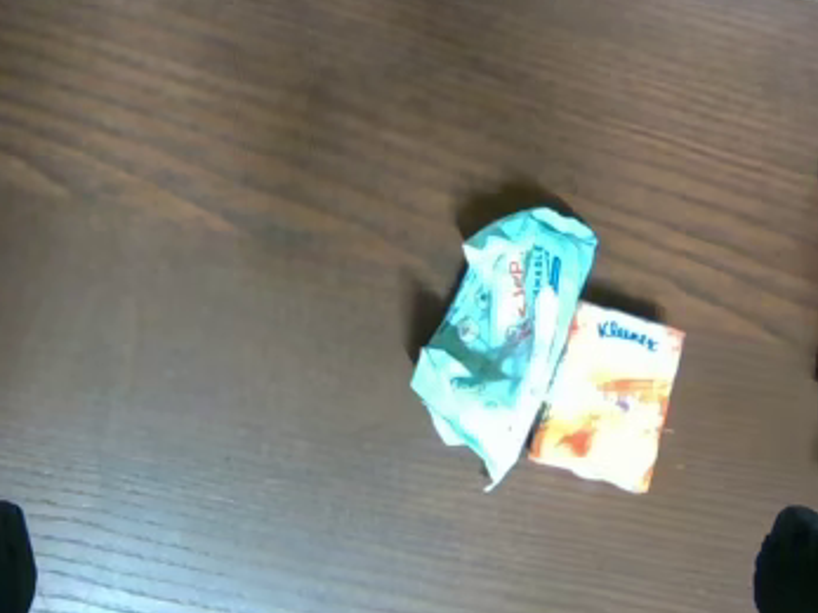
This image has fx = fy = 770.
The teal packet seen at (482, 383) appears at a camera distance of 31 cm.
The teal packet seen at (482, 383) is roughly 5 cm across.
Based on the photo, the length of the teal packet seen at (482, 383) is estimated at 11 cm.
